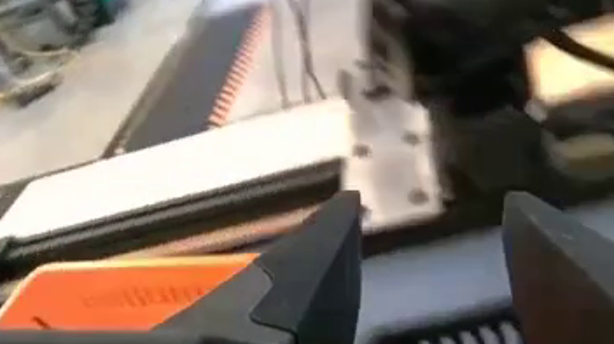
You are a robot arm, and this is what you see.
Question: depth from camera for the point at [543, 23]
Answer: ~0.214 m.

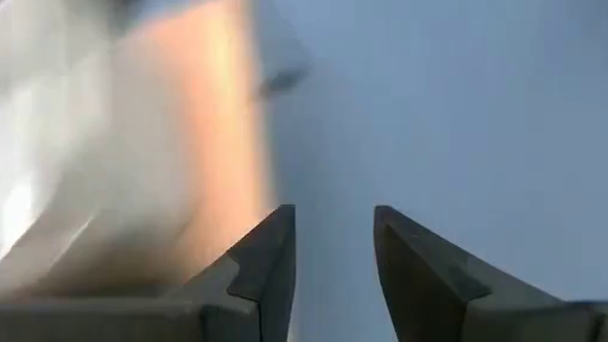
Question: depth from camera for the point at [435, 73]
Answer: ~0.349 m.

